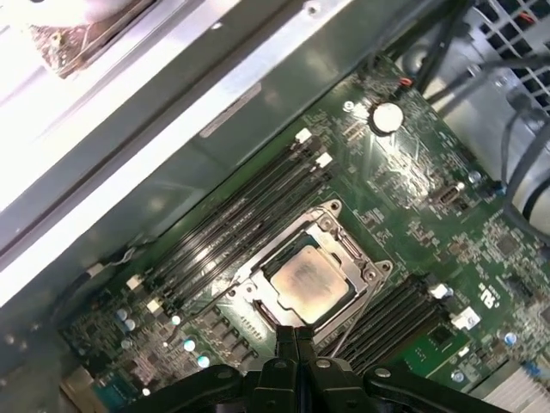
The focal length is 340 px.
So how far is point x=443, y=150 from point x=525, y=194? In centimeters, please. Reply in plain English.
roughly 7.4 centimeters
Is point x=443, y=150 nearer than 37 centimeters to the camera or not? Return a boolean.
True
Measure point x=520, y=45 to point x=249, y=154, straight line. In centimeters, please. Reply in plain English.
I'd say 19.1 centimeters.
How far does point x=82, y=382 lie from the point of view of this shot? In centimeters, please. Reply in plain English.
Estimated at 21.7 centimeters.
Is point x=249, y=154 less than 10 centimeters out from the lens? Return a boolean.
False
Point x=510, y=263 — depth? In centimeters, please. Reply in plain English.
Its depth is about 23.7 centimeters.
Tell me the distance from the viewpoint to point x=525, y=194. In centimeters, please. Reply in plain English.
It's roughly 24.7 centimeters from the lens.
